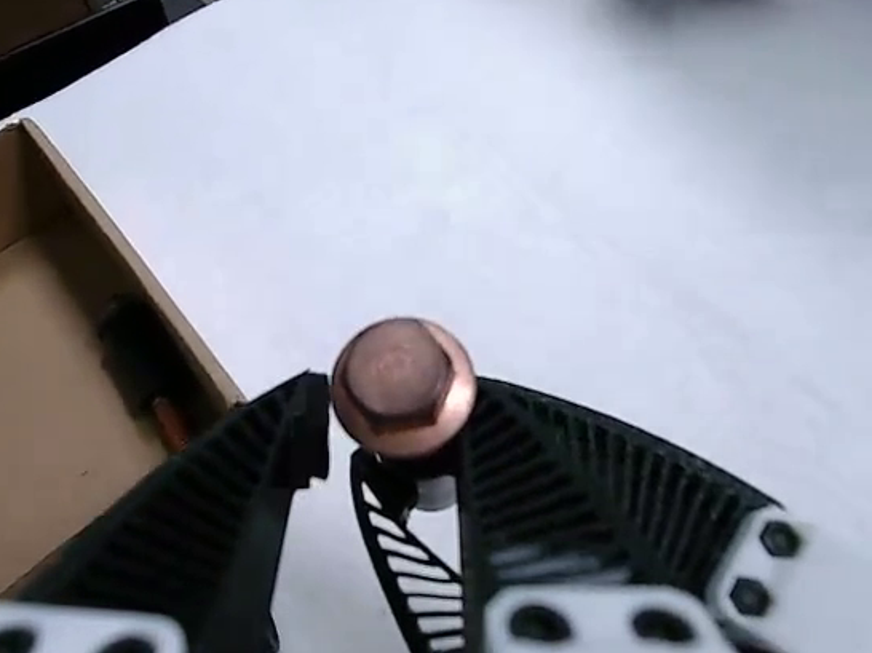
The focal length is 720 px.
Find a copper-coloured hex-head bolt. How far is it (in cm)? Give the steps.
Location: (403, 390)
Edge pixels: (353, 437), (452, 338)
Span in the image = √((452 - 353)² + (437 - 338)²) = 140 px
Real span ≈ 2.5 cm
Depth = focal length · real span / span in the image = 720 · 2.5 / 140 = 12.9 cm
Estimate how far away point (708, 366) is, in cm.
26.0
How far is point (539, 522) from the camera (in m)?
0.092
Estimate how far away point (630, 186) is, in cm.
30.4
